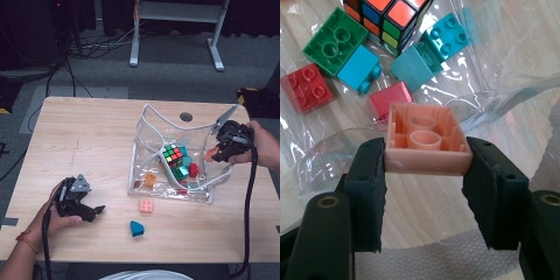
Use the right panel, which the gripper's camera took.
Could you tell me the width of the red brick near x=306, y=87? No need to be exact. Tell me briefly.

3 cm, roughly.

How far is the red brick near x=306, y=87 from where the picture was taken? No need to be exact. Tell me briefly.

Maybe 21 cm.

